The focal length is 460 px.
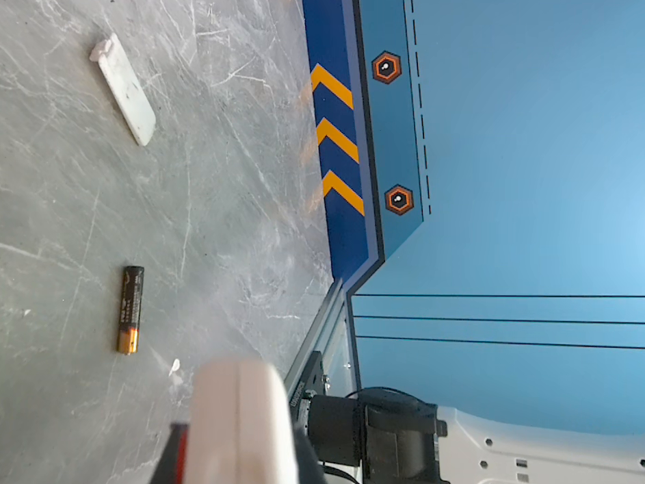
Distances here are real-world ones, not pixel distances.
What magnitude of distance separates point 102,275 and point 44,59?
10.4 centimetres

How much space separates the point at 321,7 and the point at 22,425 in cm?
68.8

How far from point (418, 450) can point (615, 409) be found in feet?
1.545

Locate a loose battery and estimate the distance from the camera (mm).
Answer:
(129, 309), 239 mm

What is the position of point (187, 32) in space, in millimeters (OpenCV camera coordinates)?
(-100, -145, 316)

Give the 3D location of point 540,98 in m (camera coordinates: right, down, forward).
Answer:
(0.298, -0.193, 0.699)

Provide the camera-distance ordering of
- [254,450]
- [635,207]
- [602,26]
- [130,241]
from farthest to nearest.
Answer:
[635,207] → [602,26] → [130,241] → [254,450]

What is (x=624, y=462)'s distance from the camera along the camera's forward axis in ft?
1.461

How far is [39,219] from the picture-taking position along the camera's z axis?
0.184m

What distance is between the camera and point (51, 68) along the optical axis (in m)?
0.189

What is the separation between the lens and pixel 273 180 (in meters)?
0.496

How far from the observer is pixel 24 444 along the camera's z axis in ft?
0.588

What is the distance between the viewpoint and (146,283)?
26.3cm

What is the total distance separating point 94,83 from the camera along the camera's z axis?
0.217m

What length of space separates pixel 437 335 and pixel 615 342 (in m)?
0.238

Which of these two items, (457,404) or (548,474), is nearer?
(548,474)

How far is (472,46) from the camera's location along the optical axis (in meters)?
0.694

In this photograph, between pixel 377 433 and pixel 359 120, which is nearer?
pixel 377 433
